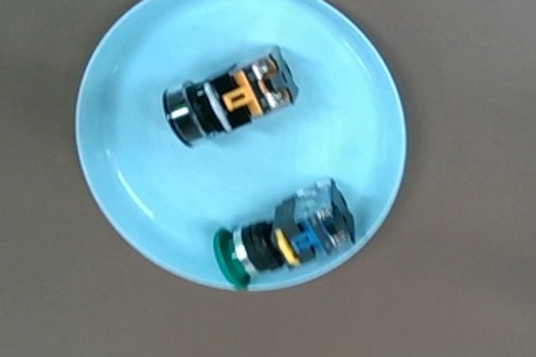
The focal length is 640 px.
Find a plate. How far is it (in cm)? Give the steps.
Position in the image: (167, 194)
Edges: (76, 133), (404, 133)
Size in pixels = 404 - 76 = 328 px
Actual size: about 18.6 cm
Depth = focal length * actual size / size in pixels = 640 * 18.6 / 328 = 36.3 cm
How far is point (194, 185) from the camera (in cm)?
38.9
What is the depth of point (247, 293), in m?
0.416
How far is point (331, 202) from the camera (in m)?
0.360
